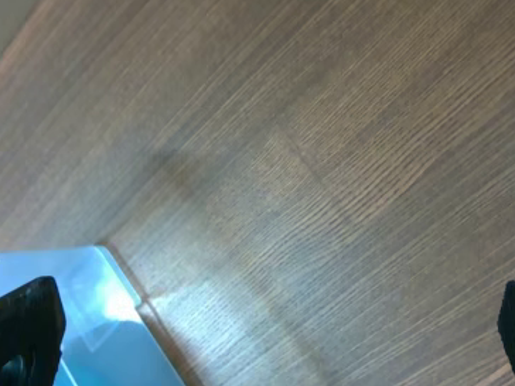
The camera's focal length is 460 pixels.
Relative to where the jaws point in the wrist view, the container at [113, 358] is 224 mm down.
The forward offset of the container at [113, 358] from the gripper's fingertips along the gripper's axis is 167 mm.
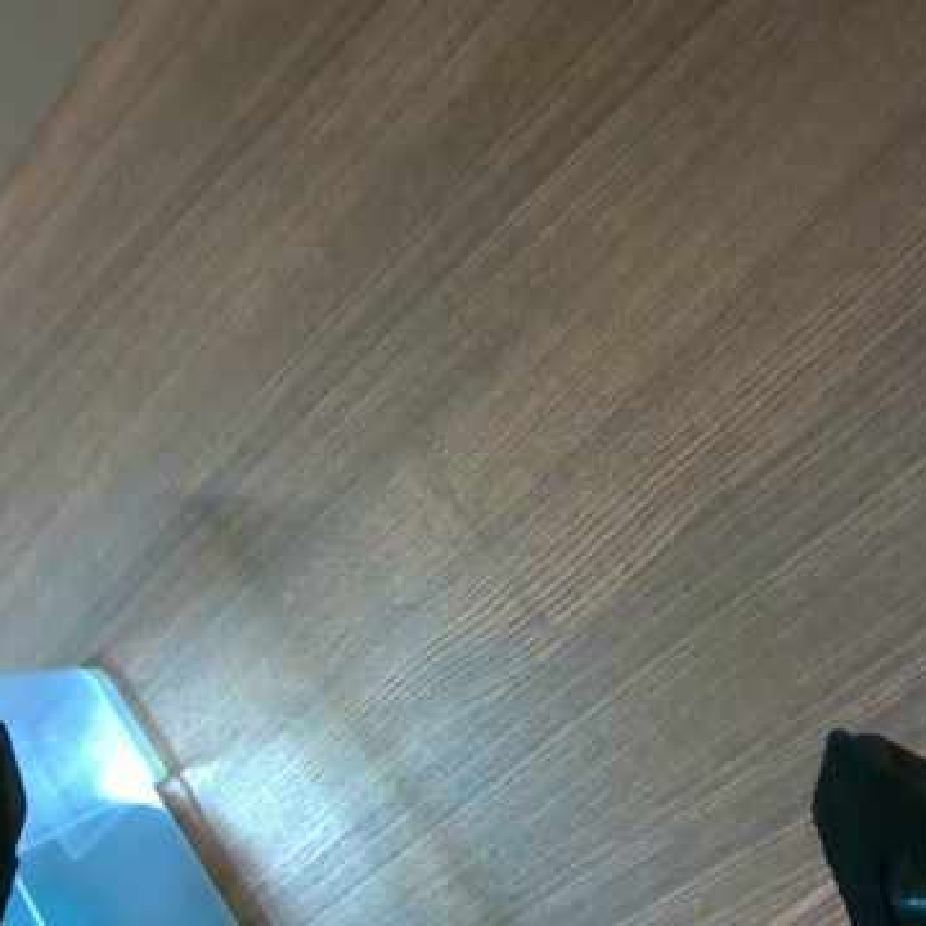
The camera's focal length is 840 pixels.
Relative to where the jaws point in the wrist view, the container at [106, 860] is 220 mm down.
The forward offset of the container at [106, 860] from the gripper's fingertips along the gripper's axis is 168 mm.
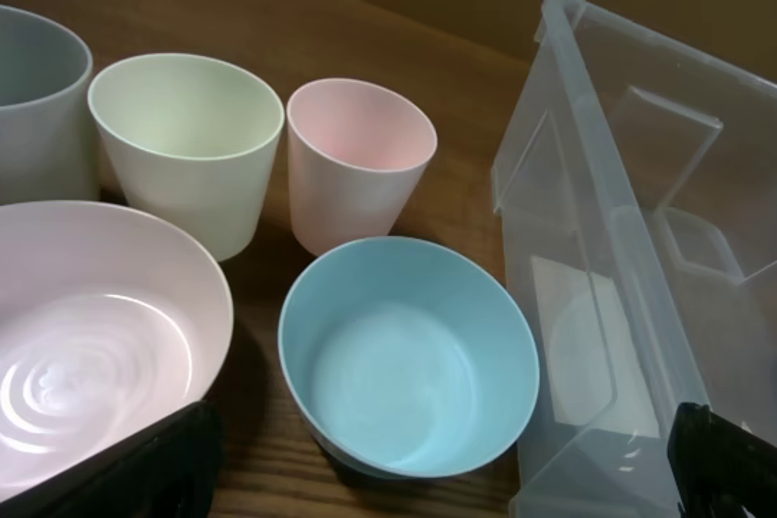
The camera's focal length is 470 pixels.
The forward offset of the container at [692, 187] from the gripper's fingertips along the gripper's axis is 343 mm.
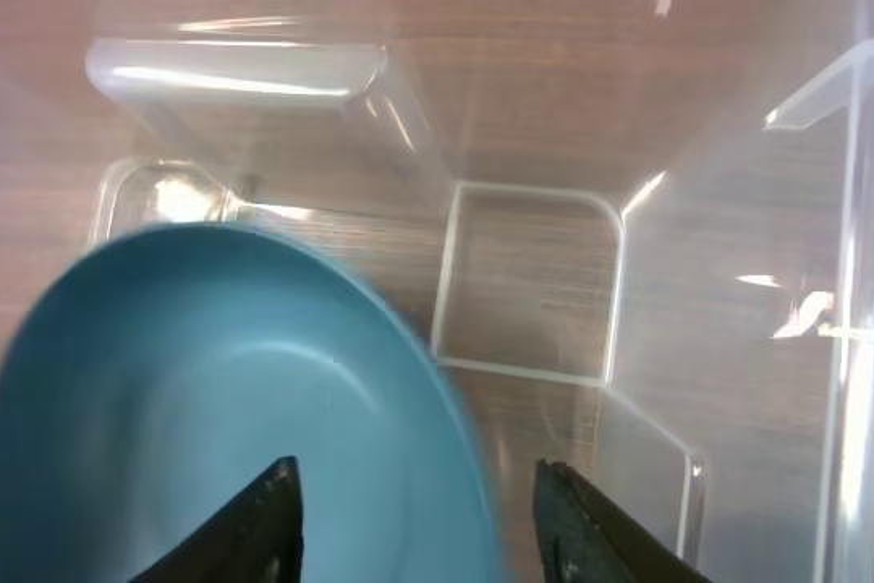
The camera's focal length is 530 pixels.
The forward offset of the container at [596, 175] from the gripper's fingertips along the gripper's axis is 149 mm.
